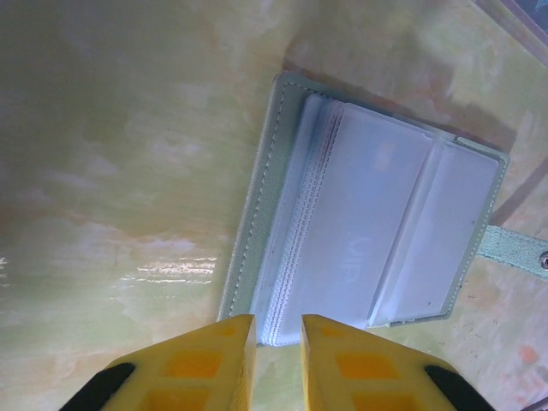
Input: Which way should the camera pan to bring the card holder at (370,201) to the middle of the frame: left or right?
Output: right
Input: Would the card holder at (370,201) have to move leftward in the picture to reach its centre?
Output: yes
